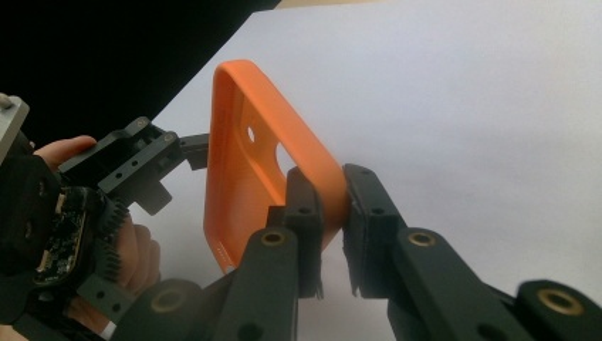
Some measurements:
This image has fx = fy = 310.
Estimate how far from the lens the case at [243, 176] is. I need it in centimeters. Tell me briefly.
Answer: In camera coordinates, the case at [243, 176] has a depth of 14.8 centimeters.
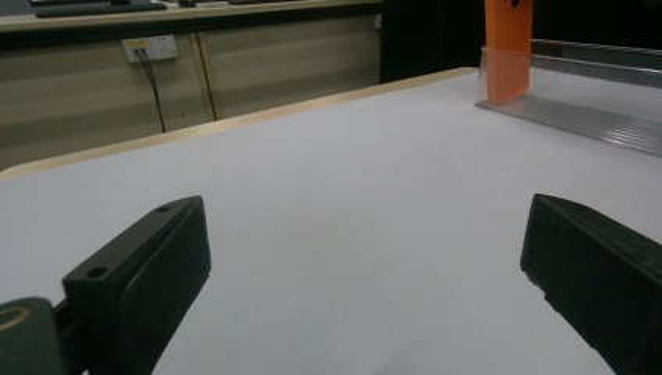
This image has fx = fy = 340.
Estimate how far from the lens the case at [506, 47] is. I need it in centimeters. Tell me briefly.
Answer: In camera coordinates, the case at [506, 47] has a depth of 42.2 centimeters.
